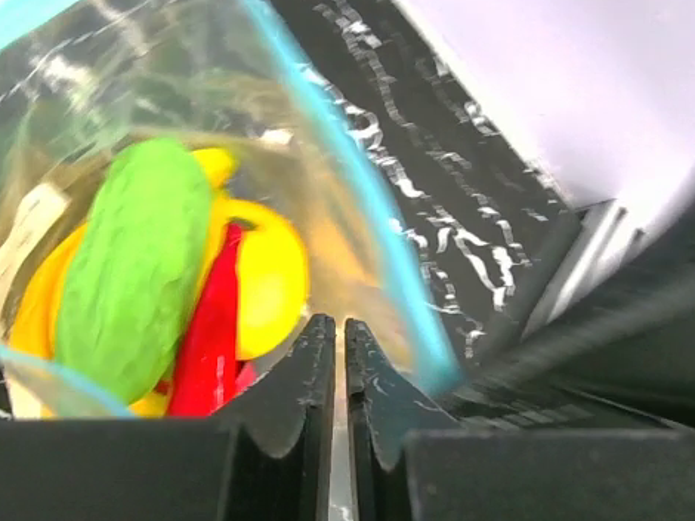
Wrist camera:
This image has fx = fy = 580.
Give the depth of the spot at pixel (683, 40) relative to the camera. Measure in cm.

44.1 centimeters

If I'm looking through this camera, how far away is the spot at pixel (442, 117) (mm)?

498 millimeters

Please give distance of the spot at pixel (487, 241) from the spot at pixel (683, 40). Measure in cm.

21.7 centimeters

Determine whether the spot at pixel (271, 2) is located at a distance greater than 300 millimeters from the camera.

Yes

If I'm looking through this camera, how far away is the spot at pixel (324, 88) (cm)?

44.7 centimeters

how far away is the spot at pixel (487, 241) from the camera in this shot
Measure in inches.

19.7 inches

